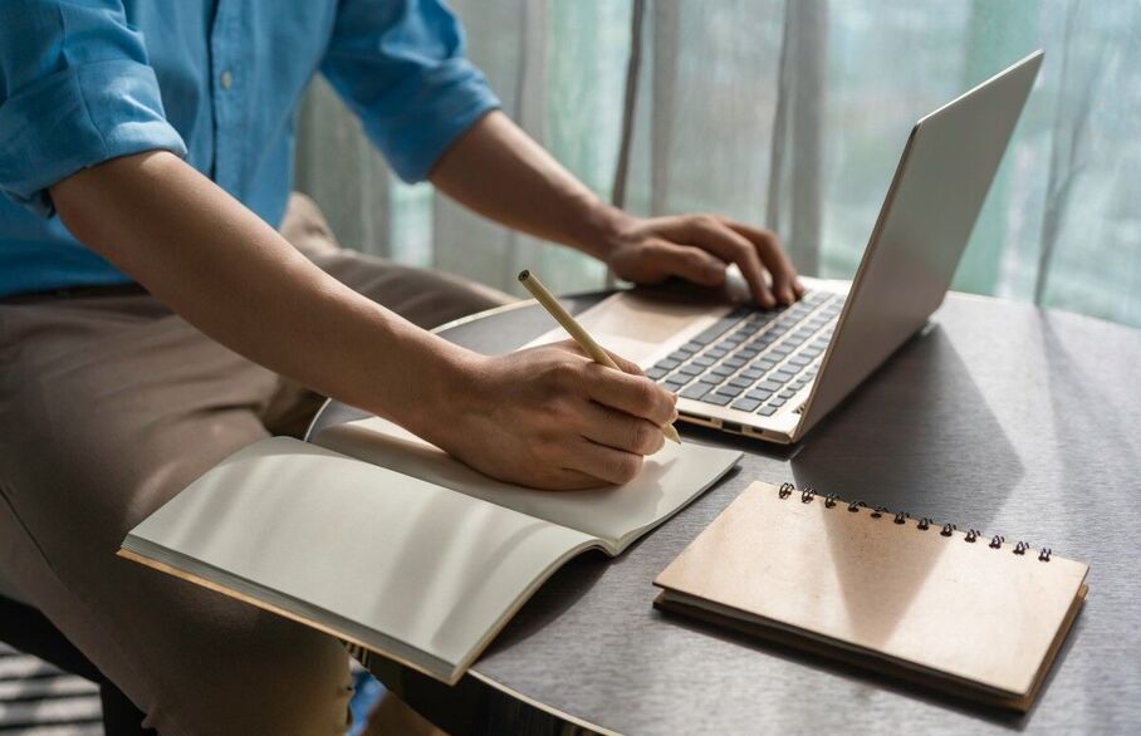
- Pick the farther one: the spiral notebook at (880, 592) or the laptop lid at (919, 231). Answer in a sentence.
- It's the laptop lid.
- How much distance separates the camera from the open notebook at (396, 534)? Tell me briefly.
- 825 millimeters or so.
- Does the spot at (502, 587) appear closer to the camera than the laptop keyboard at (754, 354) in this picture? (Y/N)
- Y
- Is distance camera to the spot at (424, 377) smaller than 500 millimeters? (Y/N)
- N
